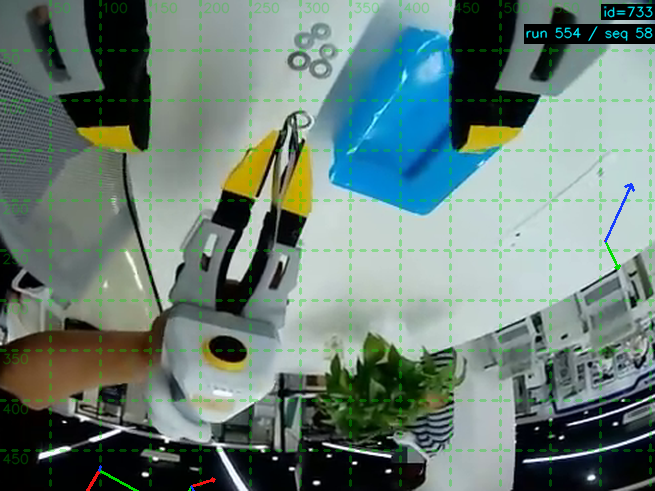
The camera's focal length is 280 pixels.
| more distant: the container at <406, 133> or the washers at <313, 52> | The container |
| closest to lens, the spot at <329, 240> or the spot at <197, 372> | The spot at <197, 372> |
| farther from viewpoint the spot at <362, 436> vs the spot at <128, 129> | The spot at <362, 436> |
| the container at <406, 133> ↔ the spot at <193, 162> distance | 235 millimetres |
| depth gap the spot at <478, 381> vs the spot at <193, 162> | 2227 millimetres |
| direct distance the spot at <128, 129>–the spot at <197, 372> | 120 millimetres |
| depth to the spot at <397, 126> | 259 millimetres |
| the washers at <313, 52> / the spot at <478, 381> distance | 3294 millimetres |
